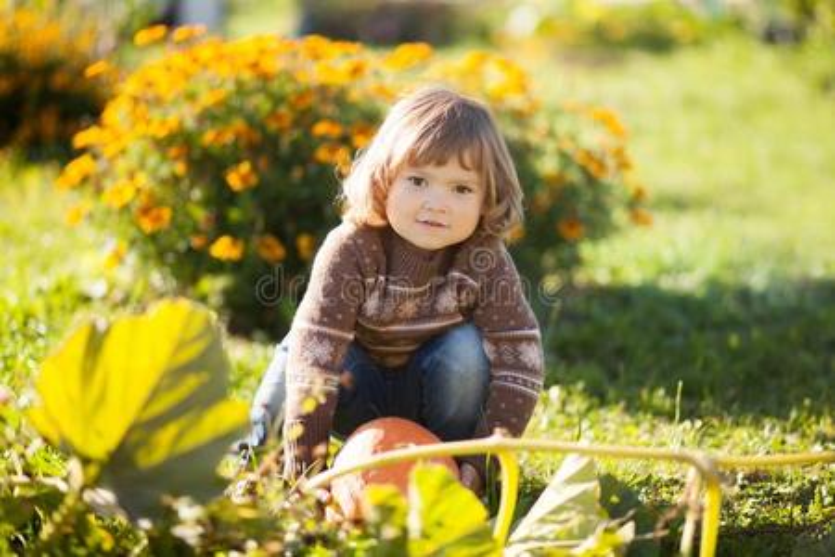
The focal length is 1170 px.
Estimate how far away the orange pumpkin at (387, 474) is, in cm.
243.6
